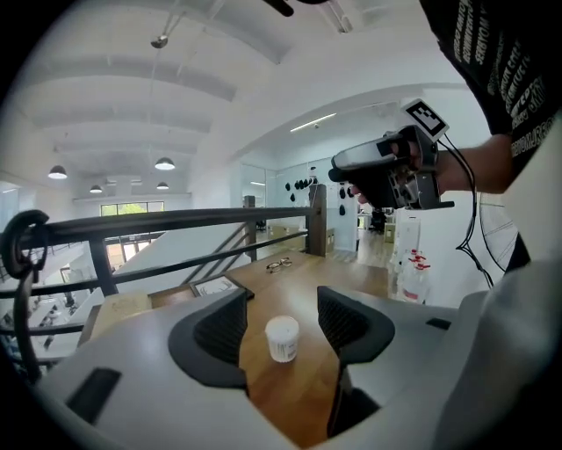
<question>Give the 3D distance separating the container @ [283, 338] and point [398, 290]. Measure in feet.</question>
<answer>6.2 feet</answer>
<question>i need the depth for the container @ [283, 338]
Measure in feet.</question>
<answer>0.6 feet</answer>
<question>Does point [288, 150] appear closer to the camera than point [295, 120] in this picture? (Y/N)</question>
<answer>N</answer>
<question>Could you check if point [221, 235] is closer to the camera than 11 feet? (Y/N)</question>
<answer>Y</answer>
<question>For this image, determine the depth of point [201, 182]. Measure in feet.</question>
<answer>13.9 feet</answer>
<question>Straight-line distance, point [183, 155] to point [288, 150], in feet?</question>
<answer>13.0 feet</answer>
